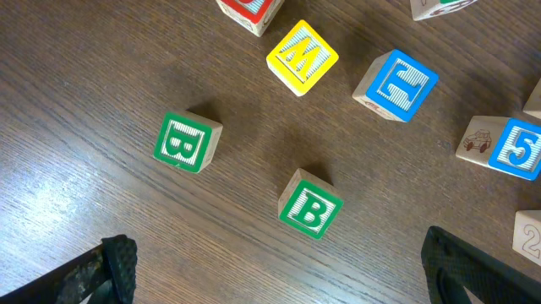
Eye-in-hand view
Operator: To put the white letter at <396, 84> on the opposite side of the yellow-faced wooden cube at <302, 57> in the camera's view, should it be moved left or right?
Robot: left
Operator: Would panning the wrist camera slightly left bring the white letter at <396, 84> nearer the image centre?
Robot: no
